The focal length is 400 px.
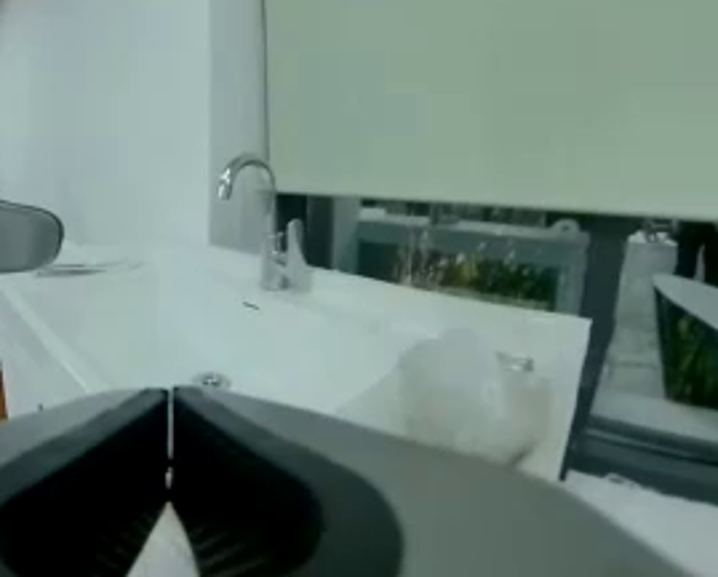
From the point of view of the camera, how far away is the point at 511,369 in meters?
0.408

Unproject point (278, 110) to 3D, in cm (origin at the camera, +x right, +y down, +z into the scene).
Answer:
(-17.7, -43.7, 93.9)

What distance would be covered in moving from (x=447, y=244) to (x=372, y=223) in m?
0.280

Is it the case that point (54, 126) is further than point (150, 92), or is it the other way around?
point (54, 126)

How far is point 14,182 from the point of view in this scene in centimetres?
177.4

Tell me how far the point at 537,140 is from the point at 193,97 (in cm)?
74.4

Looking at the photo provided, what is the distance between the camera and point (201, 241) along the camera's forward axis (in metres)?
0.928

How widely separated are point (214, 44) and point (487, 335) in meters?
0.814

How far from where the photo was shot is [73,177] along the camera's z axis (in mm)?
1275

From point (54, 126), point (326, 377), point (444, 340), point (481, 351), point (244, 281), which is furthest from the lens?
point (54, 126)

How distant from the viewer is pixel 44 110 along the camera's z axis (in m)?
1.371

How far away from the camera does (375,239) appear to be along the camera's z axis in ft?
5.146

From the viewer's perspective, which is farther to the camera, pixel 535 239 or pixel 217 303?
pixel 535 239

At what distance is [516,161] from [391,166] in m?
0.243

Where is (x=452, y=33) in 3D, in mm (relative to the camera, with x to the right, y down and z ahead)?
(209, -456, 708)

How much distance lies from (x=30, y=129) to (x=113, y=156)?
105.8 cm

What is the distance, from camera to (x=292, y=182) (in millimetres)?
972

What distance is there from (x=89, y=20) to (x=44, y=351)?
136.5 centimetres

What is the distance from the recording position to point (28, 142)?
155.7 cm

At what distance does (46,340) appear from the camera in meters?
0.397

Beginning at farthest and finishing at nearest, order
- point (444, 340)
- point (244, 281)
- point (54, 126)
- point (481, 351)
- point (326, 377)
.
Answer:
point (54, 126), point (244, 281), point (326, 377), point (444, 340), point (481, 351)

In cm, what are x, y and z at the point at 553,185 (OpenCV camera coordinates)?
(34.0, -15.6, 71.2)
